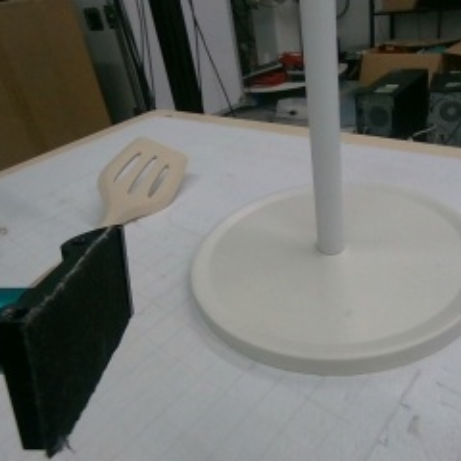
Query: Find the true width of the slotted spatula. Answer in a sentence.
Result: For the slotted spatula, the width is 3.4 inches.
Query: I want to know how far the slotted spatula is from the camera. Answer in a sentence.
Result: The camera's distance to the slotted spatula comes out to 16.6 inches.
